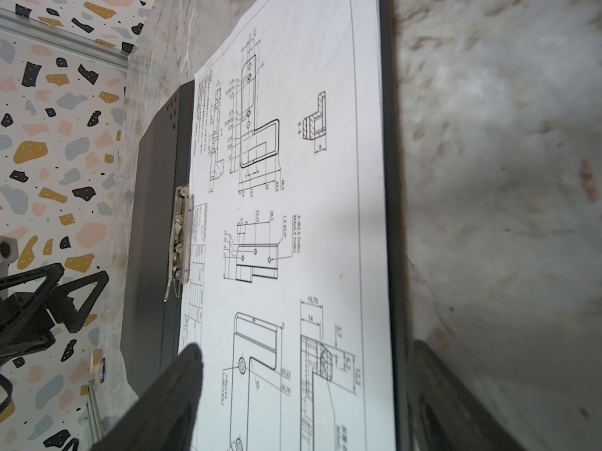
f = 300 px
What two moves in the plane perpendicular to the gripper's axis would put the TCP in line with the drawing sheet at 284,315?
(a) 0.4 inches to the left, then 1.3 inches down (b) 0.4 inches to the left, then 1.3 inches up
(a) 0.4 inches to the left, then 1.3 inches down
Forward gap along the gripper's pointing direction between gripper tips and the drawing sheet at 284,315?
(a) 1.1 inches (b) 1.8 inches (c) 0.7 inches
(b) 1.8 inches
